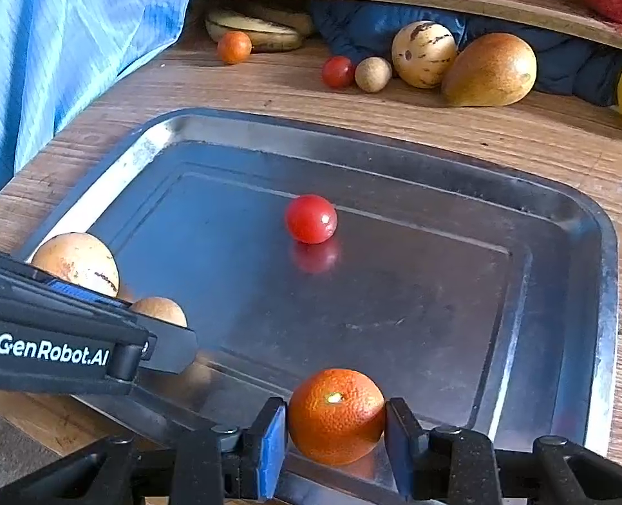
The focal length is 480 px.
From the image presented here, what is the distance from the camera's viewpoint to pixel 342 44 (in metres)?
0.376

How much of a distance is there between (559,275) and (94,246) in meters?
0.229

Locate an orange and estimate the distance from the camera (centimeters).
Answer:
(337, 415), 13.3 centimeters

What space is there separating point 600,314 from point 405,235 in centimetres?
10.5

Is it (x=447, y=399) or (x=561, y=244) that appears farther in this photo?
(x=561, y=244)

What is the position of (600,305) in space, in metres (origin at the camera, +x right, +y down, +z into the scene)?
(0.131, 0.022, 0.190)

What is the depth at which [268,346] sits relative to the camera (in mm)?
208

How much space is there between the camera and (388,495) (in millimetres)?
156

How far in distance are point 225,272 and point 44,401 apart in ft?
0.366

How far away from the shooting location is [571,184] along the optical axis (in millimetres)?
264

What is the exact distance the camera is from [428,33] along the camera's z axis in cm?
31.2

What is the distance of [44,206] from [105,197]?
2.12 inches

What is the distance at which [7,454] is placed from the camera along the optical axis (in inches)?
35.70

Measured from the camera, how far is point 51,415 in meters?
0.192

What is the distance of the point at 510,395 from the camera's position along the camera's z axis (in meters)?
0.180

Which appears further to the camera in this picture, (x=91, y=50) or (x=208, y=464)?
(x=91, y=50)

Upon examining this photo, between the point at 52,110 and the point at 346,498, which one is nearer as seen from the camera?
the point at 346,498

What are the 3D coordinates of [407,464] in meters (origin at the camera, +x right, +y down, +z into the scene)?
(0.022, 0.047, 0.099)
